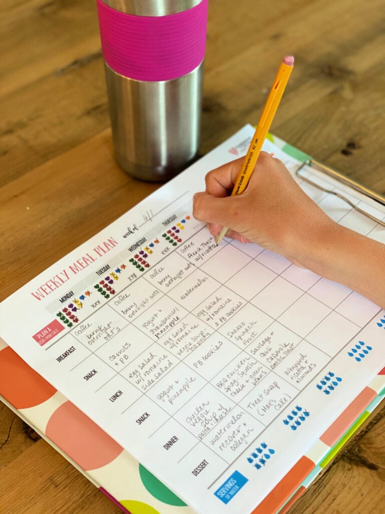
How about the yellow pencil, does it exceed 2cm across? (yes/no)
No
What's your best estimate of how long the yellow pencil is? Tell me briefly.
Along its longest axis, the yellow pencil measures 16.0cm.
